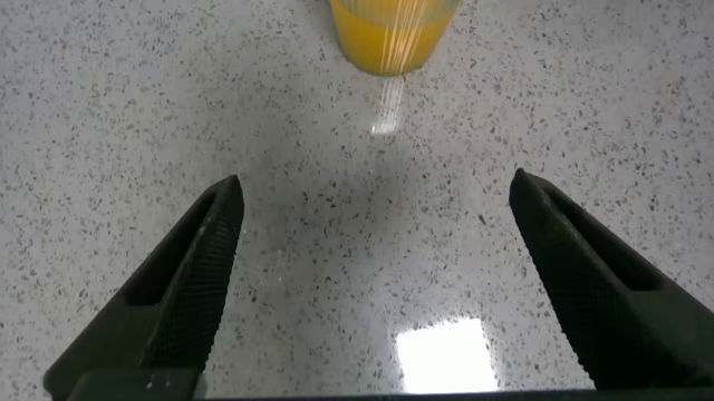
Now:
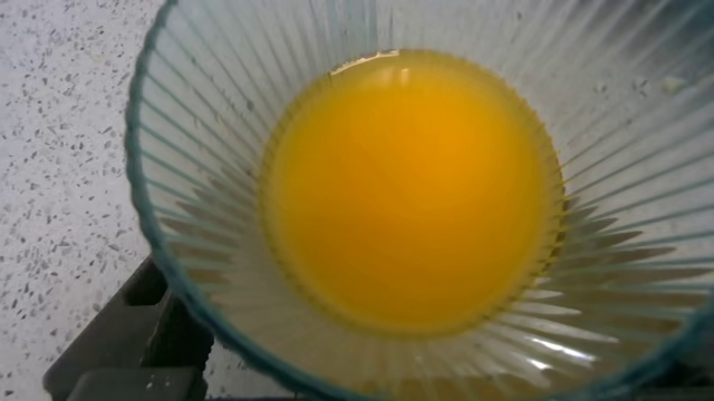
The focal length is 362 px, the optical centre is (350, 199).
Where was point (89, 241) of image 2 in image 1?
[194, 12]
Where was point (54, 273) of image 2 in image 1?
[174, 30]
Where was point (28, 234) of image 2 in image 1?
[152, 8]
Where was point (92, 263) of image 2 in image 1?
[198, 24]
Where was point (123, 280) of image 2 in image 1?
[219, 33]
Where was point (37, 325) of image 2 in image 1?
[170, 59]
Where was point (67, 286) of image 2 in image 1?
[184, 38]
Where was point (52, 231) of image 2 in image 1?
[168, 6]
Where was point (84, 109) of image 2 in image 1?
out of view
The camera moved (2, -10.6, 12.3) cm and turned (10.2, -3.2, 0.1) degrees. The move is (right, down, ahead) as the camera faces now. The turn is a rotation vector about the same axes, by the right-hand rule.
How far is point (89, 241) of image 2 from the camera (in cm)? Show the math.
In image 1: (194, 12)
Lens distortion: small
With the camera's turn undone = (194, 12) rotated by (-10.2, 3.2, -0.1) degrees = (227, 91)
Disparity in y = 91 - 241 = -150 px
Pixels from centre = 91 - 199 = -108 px
Depth = (focal length * move down - pixels from centre * move ahead) / disparity = (362 * (-10.6) - (-108) * 12.3) / (-150) = (-3837.2 - (-1328.4)) / (-150) = -2508.8 / (-150) = 16.7 cm
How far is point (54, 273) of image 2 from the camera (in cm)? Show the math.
In image 1: (174, 30)
Lens distortion: small
With the camera's turn undone = (174, 30) rotated by (-10.2, 3.2, -0.1) degrees = (208, 106)
Disparity in y = 106 - 273 = -167 px
Pixels from centre = 106 - 199 = -93 px
Depth = (focal length * move down - pixels from centre * move ahead) / disparity = (362 * (-10.6) - (-93) * 12.3) / (-167) = (-3837.2 - (-1143.9)) / (-167) = -2693.3 / (-167) = 16.1 cm
